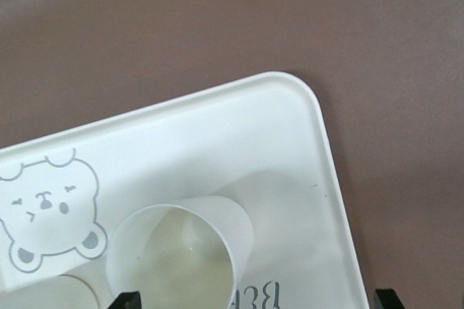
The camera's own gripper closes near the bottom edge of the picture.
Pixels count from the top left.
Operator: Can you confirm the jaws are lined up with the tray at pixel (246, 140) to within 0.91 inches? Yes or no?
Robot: No.
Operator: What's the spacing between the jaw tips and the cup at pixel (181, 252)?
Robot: ~5 inches.
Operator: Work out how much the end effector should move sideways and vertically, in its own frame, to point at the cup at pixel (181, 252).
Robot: Aligning the claw with the cup at pixel (181, 252) in the gripper frame takes 2 inches to the left and 1 inch down.
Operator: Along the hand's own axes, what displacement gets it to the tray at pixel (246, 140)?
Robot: Left by 1 inch; up by 2 inches; forward by 5 inches.
